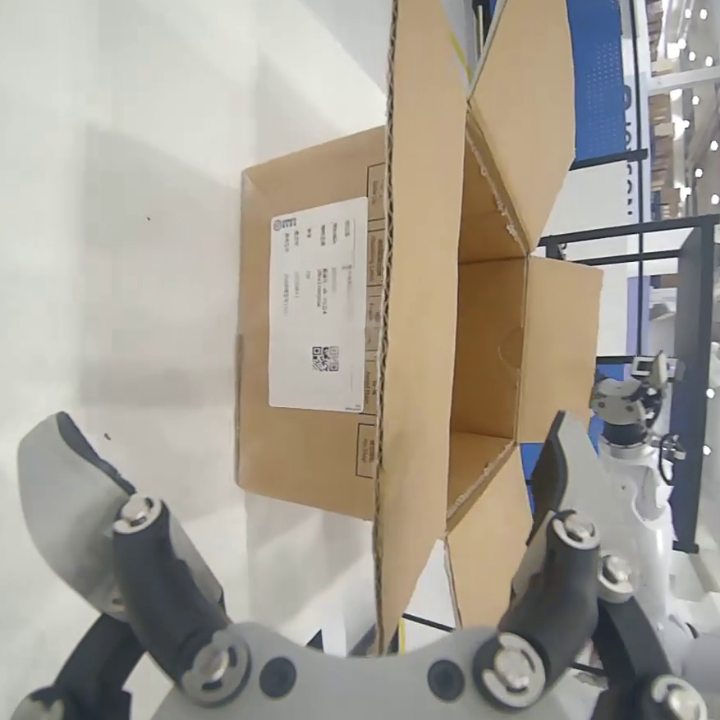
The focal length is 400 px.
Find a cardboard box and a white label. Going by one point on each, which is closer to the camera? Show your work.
Cardboard box: pixel (470, 326), depth ~ 49.1 cm
White label: pixel (316, 356), depth ~ 24.6 cm
Comparison: 24.6 < 49.1
Closer: white label
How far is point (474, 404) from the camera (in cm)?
49.2
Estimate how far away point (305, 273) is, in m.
0.249
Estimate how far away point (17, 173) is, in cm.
16.6
